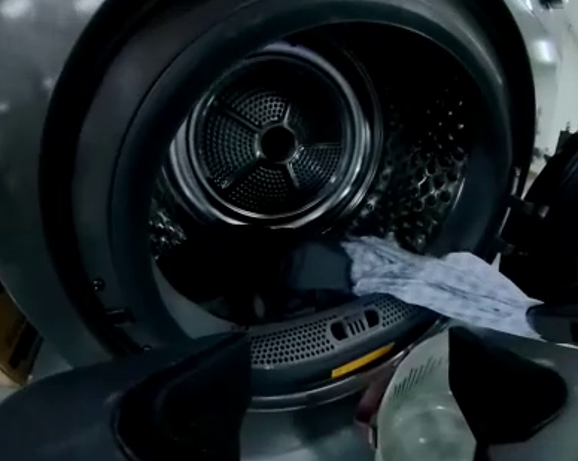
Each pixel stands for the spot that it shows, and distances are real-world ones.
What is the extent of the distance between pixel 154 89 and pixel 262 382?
0.944ft

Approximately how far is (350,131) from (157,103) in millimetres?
578

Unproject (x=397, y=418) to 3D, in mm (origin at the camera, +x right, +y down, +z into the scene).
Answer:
(194, 389, 346)

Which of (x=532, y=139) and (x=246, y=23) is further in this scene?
(x=532, y=139)

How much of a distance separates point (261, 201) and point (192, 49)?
55.0 cm

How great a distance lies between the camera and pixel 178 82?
94mm

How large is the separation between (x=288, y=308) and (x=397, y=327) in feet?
0.535

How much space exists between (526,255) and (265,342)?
36.9 centimetres

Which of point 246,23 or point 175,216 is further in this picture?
point 175,216

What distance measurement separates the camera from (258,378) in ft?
0.788

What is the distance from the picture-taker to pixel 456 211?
292 millimetres

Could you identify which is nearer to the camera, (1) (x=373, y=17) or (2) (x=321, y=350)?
(1) (x=373, y=17)

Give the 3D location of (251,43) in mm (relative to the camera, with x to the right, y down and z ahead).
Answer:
(-23, -89, 92)

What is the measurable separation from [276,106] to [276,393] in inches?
22.58

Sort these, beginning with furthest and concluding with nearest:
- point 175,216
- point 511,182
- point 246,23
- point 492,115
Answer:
point 175,216
point 511,182
point 492,115
point 246,23

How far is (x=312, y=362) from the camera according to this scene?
0.864 ft

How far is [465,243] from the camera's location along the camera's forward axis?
0.268 metres

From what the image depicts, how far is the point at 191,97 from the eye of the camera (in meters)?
0.102

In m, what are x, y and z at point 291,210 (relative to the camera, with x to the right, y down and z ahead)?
(0.006, -0.059, 0.672)

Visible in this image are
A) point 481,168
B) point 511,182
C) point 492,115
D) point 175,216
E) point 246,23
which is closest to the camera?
point 246,23

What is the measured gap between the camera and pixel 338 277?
349mm

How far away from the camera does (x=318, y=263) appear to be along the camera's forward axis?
1.123 feet

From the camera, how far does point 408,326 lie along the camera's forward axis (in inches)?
11.53
